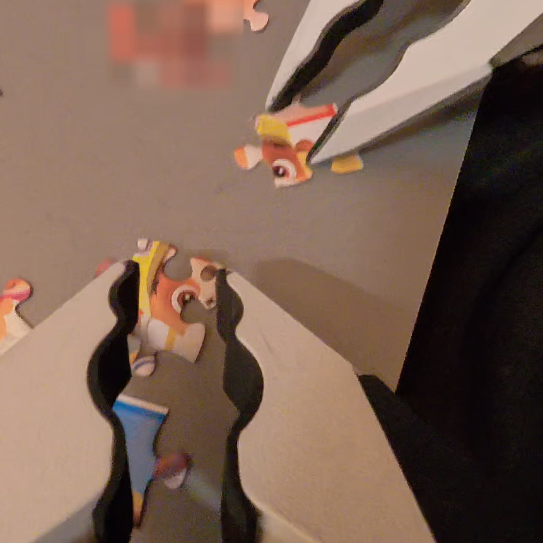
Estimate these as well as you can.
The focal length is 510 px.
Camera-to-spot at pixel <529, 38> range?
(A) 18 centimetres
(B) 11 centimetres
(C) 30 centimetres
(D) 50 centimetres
(A) 18 centimetres

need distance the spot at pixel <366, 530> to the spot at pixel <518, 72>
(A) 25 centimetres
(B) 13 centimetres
(A) 25 centimetres

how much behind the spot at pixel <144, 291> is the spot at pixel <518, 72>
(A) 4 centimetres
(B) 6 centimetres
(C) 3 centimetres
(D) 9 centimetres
(D) 9 centimetres

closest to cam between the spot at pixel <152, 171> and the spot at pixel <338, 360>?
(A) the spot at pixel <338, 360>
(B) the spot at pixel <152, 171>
(A) the spot at pixel <338, 360>

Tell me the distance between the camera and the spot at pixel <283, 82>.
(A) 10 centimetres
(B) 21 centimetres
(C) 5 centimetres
(B) 21 centimetres

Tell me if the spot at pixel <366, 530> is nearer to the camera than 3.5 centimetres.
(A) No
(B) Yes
(A) No

